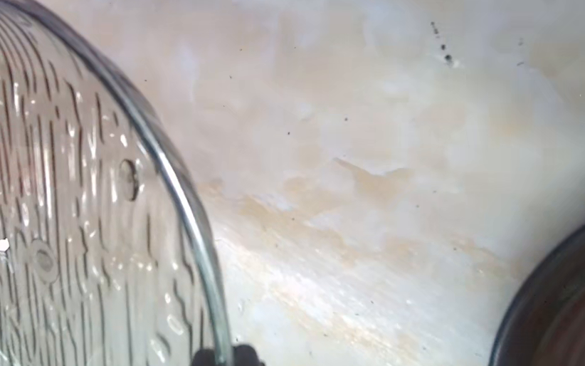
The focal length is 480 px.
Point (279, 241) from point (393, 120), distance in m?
0.067 m
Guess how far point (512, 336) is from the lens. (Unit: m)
0.157 m
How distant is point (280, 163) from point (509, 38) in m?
0.092 m
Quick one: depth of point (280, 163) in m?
0.199 m
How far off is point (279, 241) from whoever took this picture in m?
0.206 m
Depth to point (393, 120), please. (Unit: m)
0.178 m
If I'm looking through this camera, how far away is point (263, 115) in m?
0.198 m
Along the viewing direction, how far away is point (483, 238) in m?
0.174 m
